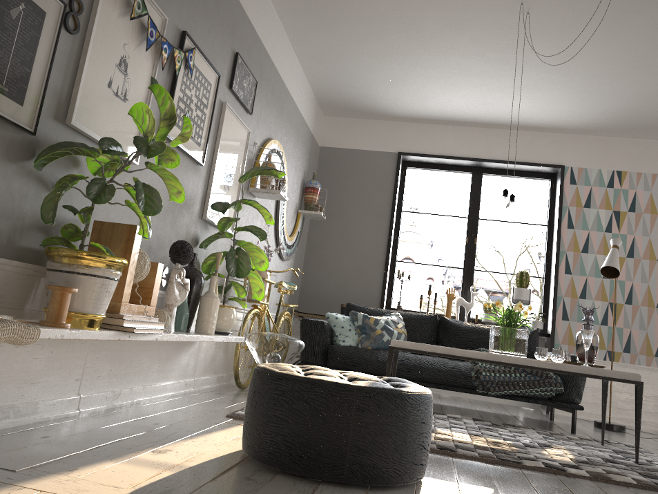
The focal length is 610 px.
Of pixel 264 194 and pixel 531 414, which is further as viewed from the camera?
pixel 531 414

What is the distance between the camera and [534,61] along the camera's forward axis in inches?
204

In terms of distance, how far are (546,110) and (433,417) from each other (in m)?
3.50

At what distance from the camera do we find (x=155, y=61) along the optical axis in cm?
300

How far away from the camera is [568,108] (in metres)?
6.07

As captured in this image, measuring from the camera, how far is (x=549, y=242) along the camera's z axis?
22.3 ft

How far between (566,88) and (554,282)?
6.73ft

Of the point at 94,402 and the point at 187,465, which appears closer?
the point at 187,465

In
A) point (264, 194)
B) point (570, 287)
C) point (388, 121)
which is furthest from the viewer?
point (388, 121)

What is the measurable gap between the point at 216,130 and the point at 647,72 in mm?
3692

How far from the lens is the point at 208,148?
387 cm

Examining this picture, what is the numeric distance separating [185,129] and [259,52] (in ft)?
8.17

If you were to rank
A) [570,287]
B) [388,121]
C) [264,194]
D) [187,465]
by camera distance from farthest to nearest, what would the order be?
[388,121]
[570,287]
[264,194]
[187,465]

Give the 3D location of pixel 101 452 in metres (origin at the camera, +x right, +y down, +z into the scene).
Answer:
(-0.77, 0.70, 2.12)

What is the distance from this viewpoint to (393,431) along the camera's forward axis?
216cm

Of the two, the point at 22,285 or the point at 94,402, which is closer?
the point at 22,285

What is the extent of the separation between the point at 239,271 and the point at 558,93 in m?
3.72

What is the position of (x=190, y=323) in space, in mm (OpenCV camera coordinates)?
(-790, 430, 3510)

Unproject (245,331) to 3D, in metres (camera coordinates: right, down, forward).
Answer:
(-0.69, 0.70, 5.14)

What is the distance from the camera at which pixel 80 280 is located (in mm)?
2204

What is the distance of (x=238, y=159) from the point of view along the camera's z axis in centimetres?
439

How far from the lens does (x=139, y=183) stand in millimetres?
2245

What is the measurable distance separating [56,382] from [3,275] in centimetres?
62
